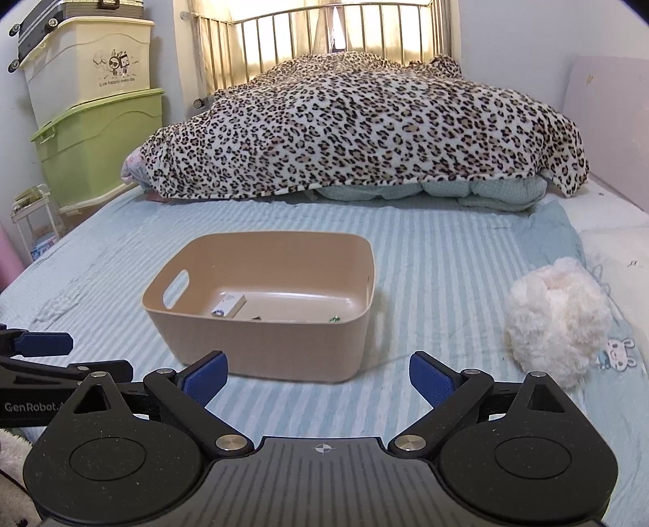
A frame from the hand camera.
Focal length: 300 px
please estimate depth for the small white box located at column 229, row 305
a: 48.4 centimetres
b: 80.9 centimetres
a: 48.4 centimetres

how far away is the fluffy white plush toy located at column 558, row 320 from the camera in this shot
a: 92.5 centimetres
b: 51.7 centimetres
c: 28.8 centimetres
c: 28.8 centimetres

Give the depth of the beige plastic bin located at column 260, row 345 relative to the camera.
a: 20.7 centimetres
b: 32.6 centimetres
b: 32.6 centimetres

the spot at column 116, row 144 or the spot at column 340, row 381 nearer to camera
a: the spot at column 116, row 144
b: the spot at column 340, row 381
b: the spot at column 340, row 381

